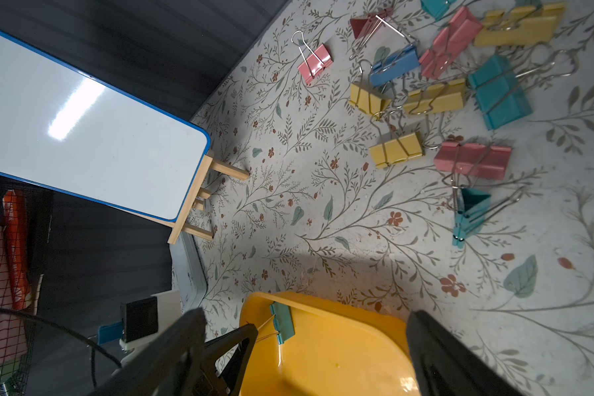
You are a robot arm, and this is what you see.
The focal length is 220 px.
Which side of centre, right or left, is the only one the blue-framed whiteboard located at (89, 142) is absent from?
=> right
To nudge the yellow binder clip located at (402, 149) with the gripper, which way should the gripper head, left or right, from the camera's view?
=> right
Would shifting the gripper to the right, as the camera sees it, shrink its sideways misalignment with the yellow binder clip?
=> yes
